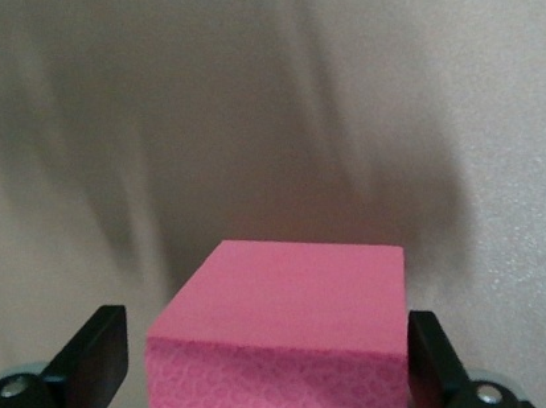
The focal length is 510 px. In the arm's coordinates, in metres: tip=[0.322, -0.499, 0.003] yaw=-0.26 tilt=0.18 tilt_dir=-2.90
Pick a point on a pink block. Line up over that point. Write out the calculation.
Pink block: at (276, 354)
Spot straight below the gripper: (267, 339)
Offset right in the picture ≈ 0.014 m
Offset up in the picture ≈ 0.026 m (as if seen from straight overhead; perspective puts the point's pixel below the landing spot)
Picture right, in the arm's axes = (cos(yaw), sin(yaw)) = (cos(-0.26), sin(-0.26)) = (0.966, -0.257)
Picture up, in the arm's axes = (-sin(yaw), cos(yaw)) = (0.257, 0.966)
Move = offset right · picture right + offset up · picture up = 0.014 · (0.966, -0.257) + 0.026 · (0.257, 0.966) = (0.020, 0.022) m
Goal = tip + move = (0.322, -0.499) + (0.020, 0.022) = (0.342, -0.477) m
Distance to move = √(0.020² + 0.022²) = 0.030 m
Lined up to begin with (within 0.02 m)? 0.030 ≥ 0.02, so no
